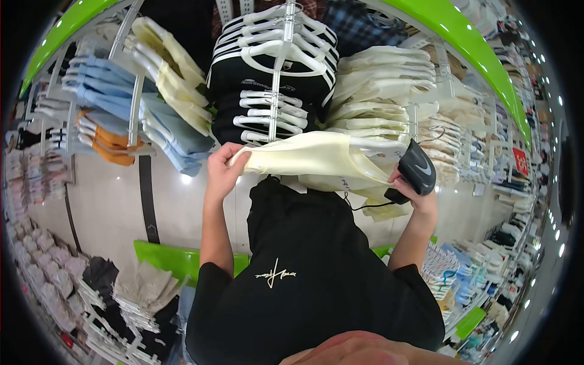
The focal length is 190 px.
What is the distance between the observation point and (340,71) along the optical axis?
22.58 inches

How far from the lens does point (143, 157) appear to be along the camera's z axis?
52.57 inches

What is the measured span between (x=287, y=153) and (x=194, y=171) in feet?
1.432

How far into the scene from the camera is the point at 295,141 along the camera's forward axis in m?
0.360

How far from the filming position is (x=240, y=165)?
1.335 ft

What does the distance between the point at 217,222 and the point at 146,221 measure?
1614 millimetres

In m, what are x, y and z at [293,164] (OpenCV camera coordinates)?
(0.011, -0.039, 0.412)

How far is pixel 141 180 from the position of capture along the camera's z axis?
136.1 cm

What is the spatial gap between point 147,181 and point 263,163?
5.131 ft

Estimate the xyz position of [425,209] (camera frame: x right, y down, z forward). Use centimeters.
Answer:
(26.8, 5.3, 29.1)

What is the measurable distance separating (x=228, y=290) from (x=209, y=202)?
0.777 ft

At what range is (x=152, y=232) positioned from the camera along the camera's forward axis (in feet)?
4.681

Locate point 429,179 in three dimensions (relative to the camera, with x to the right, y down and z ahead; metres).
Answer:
(0.248, -0.005, 0.261)

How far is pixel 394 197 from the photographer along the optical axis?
0.389 metres

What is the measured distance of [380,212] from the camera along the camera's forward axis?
0.521 m

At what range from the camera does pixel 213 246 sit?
410mm
